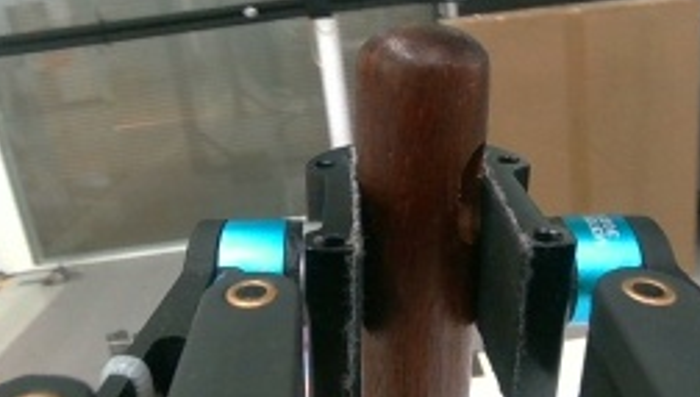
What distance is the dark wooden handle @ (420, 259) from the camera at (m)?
0.095 m.

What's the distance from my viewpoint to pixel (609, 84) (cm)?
I'd estimate 181.1 cm.

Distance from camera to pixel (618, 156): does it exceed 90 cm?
yes

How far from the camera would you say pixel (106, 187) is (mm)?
That's 2733 mm.

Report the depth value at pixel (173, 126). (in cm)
Approximately 267.5 cm.

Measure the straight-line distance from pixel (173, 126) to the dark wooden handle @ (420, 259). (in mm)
Approximately 2720 mm.

